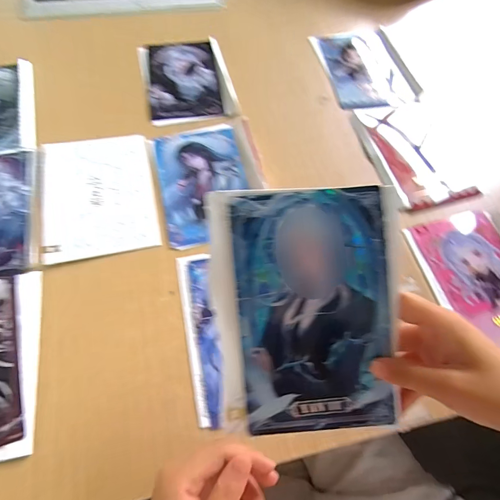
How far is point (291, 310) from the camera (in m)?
0.238
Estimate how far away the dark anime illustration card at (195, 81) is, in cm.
51.8
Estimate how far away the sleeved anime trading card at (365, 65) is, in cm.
55.4
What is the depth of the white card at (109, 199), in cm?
41.5
